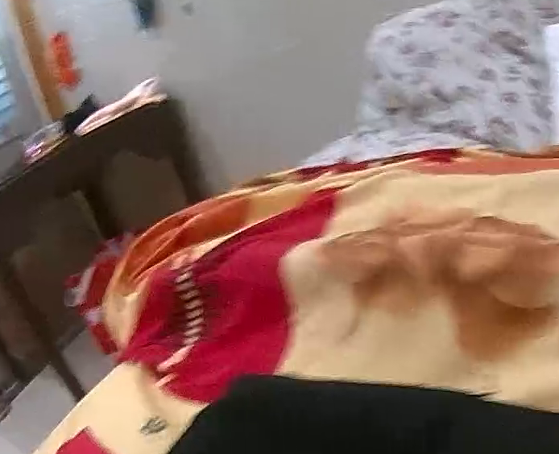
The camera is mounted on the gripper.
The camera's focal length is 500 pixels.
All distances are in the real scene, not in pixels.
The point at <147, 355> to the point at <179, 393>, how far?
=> Approx. 3.2 in
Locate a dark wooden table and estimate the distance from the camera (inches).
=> <77, 167>, 62.7 in
